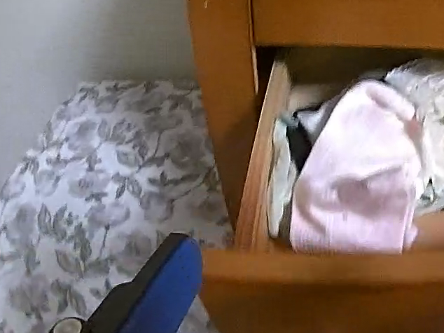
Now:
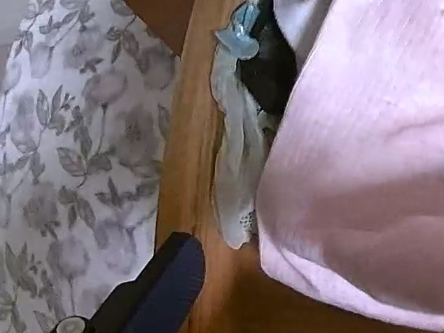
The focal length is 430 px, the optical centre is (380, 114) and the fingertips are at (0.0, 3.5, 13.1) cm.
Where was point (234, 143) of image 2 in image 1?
[282, 167]
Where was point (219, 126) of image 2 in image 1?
[273, 159]
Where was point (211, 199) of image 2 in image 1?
[269, 190]
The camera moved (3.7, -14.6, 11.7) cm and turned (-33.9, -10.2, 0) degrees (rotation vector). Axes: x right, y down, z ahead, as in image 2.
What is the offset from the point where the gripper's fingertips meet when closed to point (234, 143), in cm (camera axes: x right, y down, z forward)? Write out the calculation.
Match in image 1: (282, 167)
Lens distortion: small
Corrected for the turn = (282, 167) rotated by (33.9, 10.2, 0) degrees = (356, -103)
Shift in y = -103 - 143 = -246 px
Pixels from centre = -103 - 114 = -217 px
Depth = (focal length * move down - pixels from centre * move ahead) / shift = (430 * (-14.6) - (-217) * 11.7) / (-246) = (-6278 - (-2538.9)) / (-246) = -3739.1 / (-246) = 15.2 cm
Right of the camera ≈ -5.4 cm
Down from the camera ≈ 1.1 cm
Offset = (right, down, depth) - fingertips = (-5.4, 1.1, 15.2) - (0.0, 3.5, 13.1) = (-5.4, -2.4, 2.1) cm
Between the fingers? no
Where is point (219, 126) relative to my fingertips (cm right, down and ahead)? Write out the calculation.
Match in image 1: (273, 159)
Lens distortion: small
Corrected for the turn = (273, 159) rotated by (33.9, 10.2, 0) degrees = (346, -112)
Shift in y = -112 - 126 = -238 px
Pixels from centre = -112 - 114 = -226 px
Depth = (focal length * move down - pixels from centre * move ahead) / shift = (430 * (-14.6) - (-226) * 11.7) / (-238) = (-6278 - (-2644.2)) / (-238) = -3633.8 / (-238) = 15.3 cm
Right of the camera ≈ -6.0 cm
Down from the camera ≈ 0.4 cm
Offset = (right, down, depth) - fingertips = (-6.0, 0.4, 15.3) - (0.0, 3.5, 13.1) = (-6.0, -3.1, 2.2) cm
Between the fingers? no
